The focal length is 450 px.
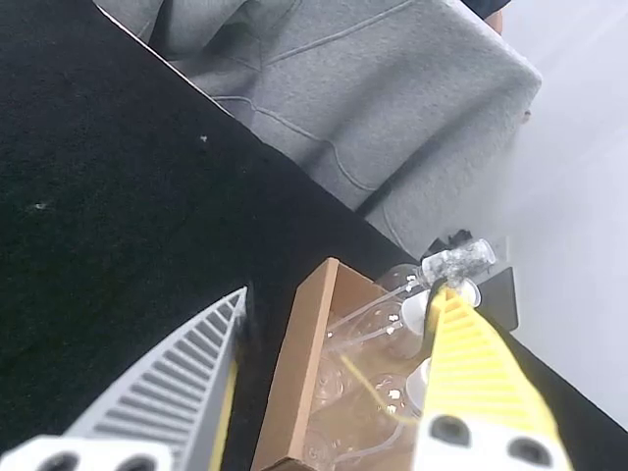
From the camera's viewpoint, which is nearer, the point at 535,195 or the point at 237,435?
the point at 237,435

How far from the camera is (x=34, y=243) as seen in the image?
28.1 cm

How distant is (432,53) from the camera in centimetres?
54.5

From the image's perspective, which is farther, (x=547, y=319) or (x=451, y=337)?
(x=547, y=319)

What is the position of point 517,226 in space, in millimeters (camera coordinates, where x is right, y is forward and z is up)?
(780, 1618, 16)

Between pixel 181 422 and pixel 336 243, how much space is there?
36.6cm

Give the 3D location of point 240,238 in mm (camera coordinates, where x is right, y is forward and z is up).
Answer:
(-53, 378, -7)

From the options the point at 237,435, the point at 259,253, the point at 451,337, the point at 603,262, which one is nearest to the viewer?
the point at 451,337

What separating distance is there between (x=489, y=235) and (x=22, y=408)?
5.779ft

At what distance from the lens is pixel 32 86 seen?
354mm

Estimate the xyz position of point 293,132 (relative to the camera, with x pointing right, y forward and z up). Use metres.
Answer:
(-0.013, 0.646, 0.142)

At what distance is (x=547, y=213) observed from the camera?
1.502 meters

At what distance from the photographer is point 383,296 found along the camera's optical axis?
325mm

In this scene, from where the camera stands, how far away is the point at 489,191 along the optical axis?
6.072 ft

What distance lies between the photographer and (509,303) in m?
1.426

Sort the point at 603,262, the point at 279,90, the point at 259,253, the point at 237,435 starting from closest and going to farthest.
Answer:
the point at 237,435, the point at 259,253, the point at 279,90, the point at 603,262

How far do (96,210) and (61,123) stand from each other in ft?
0.282

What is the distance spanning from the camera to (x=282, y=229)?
0.414 m

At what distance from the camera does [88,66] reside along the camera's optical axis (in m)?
0.402

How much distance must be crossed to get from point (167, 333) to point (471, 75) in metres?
0.460

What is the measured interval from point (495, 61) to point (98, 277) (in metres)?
0.479

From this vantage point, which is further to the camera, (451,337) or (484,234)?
(484,234)

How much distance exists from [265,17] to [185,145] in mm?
289
